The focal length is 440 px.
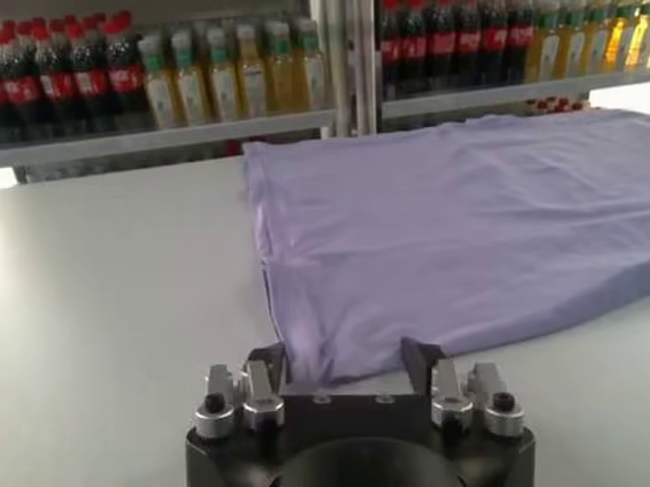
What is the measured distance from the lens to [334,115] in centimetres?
106.9

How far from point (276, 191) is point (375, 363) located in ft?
0.848

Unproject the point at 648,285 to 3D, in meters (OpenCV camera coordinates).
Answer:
(0.205, 0.026, 0.274)

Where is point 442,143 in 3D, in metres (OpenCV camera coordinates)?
(0.149, -0.126, 0.551)

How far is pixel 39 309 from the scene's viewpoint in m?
0.297

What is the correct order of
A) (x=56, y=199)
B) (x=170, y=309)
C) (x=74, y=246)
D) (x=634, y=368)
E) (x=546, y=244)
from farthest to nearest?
(x=56, y=199) > (x=74, y=246) > (x=546, y=244) > (x=170, y=309) > (x=634, y=368)

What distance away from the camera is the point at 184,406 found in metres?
0.218

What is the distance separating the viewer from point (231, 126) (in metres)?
1.029

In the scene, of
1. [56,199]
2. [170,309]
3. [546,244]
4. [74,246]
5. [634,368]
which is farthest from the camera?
[56,199]

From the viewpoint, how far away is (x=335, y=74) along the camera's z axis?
3.412 ft

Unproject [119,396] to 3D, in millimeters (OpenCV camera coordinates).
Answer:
(-108, 80, 226)

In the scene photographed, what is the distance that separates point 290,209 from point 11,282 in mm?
231

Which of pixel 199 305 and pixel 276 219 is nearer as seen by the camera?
pixel 199 305

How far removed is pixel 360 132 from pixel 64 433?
35.65 inches

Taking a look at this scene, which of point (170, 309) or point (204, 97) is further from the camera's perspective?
point (204, 97)

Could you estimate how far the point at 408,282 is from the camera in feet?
0.980

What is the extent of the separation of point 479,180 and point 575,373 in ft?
0.845

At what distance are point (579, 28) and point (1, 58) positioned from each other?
1.363 metres

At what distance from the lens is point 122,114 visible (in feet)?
3.278

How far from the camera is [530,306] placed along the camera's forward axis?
10.42 inches

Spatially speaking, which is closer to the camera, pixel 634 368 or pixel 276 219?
pixel 634 368

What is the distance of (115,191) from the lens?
1.584 ft

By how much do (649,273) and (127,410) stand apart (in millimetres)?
320
